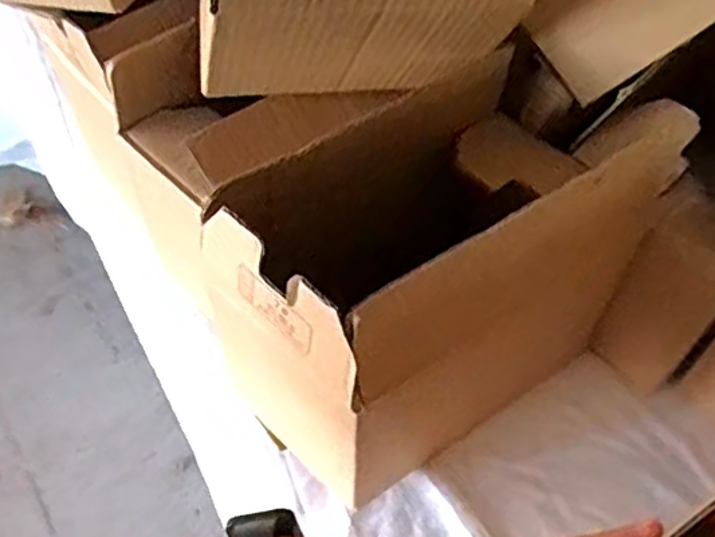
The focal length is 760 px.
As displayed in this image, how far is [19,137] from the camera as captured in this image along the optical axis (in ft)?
4.407

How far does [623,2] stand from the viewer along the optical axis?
470mm

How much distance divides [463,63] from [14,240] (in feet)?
3.934

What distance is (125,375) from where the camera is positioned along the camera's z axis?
1.281m

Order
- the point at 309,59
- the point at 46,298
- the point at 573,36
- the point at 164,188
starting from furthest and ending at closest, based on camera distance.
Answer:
the point at 46,298 > the point at 164,188 > the point at 573,36 > the point at 309,59

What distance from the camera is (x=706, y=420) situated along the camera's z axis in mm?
565

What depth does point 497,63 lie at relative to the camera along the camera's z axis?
482mm

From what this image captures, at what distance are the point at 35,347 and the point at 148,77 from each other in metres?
0.945

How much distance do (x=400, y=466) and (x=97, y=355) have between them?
92.1cm

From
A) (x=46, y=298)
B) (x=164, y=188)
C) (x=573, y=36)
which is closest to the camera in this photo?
(x=573, y=36)

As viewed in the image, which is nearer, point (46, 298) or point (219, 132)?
point (219, 132)

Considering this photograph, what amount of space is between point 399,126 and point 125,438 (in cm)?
93.3

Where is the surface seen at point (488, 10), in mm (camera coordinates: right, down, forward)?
(71, -140, 414)

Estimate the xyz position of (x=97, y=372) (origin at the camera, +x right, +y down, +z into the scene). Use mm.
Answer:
(-444, 178, 1276)

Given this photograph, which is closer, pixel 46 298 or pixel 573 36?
pixel 573 36

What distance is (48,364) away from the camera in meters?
1.277

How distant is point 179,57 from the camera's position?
0.486m

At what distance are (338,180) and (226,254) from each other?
0.093m

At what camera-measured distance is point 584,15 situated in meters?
0.485

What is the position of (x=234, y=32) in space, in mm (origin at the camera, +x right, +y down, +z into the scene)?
(-65, -124, 397)

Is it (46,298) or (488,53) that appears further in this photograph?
(46,298)

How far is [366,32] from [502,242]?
137 millimetres

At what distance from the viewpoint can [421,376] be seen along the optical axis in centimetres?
42.4
